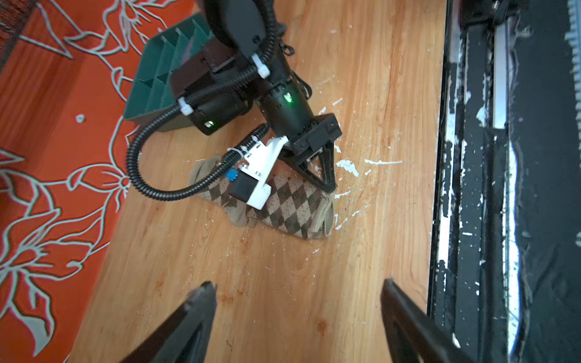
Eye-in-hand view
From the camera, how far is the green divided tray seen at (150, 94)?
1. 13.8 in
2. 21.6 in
2.
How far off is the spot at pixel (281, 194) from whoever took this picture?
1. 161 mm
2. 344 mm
2.
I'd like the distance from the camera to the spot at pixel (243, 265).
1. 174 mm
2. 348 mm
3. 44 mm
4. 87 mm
2.
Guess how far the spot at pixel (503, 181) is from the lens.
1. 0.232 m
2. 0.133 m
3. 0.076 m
1.
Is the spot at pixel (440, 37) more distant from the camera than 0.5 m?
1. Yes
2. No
2.
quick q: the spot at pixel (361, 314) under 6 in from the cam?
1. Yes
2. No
2.
